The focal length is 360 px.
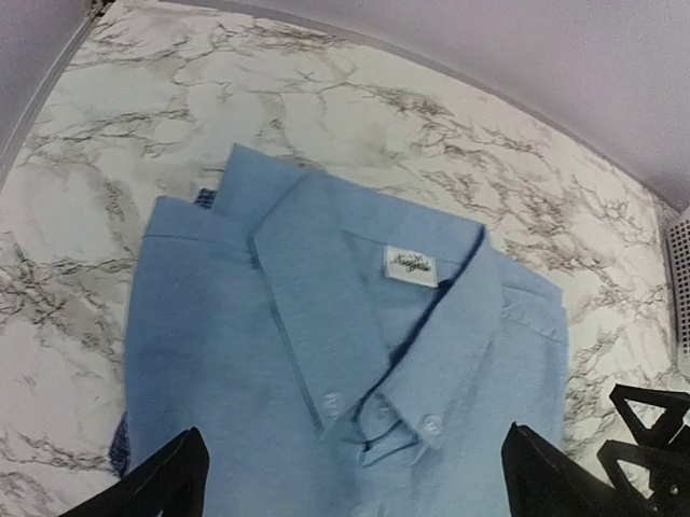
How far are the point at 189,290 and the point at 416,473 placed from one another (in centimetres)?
15.0

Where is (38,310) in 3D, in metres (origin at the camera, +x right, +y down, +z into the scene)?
(-0.255, 0.037, 0.218)

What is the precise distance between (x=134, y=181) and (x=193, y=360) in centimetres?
20.7

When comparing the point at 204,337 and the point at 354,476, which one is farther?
the point at 354,476

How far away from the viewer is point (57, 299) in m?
0.226

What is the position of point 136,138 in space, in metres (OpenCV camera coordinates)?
(-0.194, -0.115, 0.275)

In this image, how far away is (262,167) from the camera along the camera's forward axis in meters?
0.188

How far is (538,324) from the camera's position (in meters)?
0.229

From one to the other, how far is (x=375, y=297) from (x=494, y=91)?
0.390 m

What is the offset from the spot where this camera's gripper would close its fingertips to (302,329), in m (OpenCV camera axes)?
(-0.023, -0.025, 0.066)

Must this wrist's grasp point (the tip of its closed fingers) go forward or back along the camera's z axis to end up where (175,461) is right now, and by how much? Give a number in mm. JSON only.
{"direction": "back", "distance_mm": 18}

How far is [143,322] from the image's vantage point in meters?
0.135

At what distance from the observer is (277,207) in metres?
0.174

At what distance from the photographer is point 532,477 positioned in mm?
74

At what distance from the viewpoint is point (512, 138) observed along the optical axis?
411mm

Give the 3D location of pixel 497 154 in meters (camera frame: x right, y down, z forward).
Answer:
(0.172, -0.131, 0.393)

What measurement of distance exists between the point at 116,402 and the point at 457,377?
245 mm

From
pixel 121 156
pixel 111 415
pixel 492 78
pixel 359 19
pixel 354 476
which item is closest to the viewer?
pixel 354 476

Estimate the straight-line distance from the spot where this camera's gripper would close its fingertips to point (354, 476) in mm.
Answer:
90

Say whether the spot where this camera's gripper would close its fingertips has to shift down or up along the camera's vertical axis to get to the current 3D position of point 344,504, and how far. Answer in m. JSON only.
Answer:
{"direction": "down", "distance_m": 0.066}

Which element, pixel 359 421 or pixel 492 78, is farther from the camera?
pixel 492 78

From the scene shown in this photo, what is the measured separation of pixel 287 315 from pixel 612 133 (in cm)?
58.3

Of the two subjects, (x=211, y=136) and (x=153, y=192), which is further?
(x=211, y=136)

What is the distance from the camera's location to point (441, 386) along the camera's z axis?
7.30 inches

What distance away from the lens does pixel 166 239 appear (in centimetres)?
14.4

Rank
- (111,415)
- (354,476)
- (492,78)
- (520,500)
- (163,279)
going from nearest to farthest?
(520,500) < (163,279) < (354,476) < (111,415) < (492,78)

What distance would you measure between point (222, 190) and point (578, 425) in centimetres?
43.7
